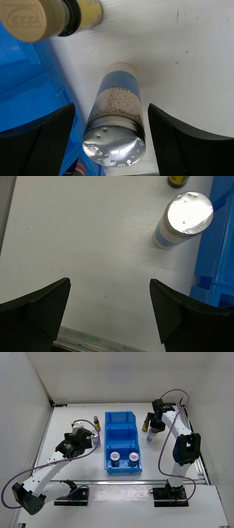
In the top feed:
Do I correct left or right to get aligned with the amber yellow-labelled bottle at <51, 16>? Easy: left.
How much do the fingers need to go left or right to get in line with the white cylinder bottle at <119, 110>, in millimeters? It comes to 8 millimeters to the right.
